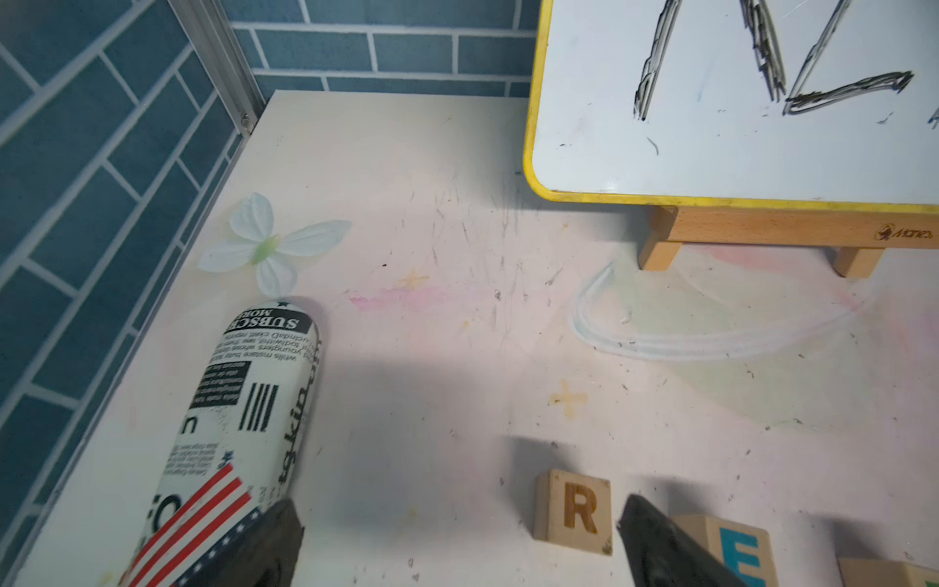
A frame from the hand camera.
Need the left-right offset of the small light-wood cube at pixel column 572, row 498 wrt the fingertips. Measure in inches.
Right by 2.1 inches.
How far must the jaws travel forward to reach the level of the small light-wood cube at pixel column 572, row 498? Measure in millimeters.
Approx. 39 millimeters.
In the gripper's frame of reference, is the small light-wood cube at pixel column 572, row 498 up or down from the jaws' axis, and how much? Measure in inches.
Down by 2.1 inches.
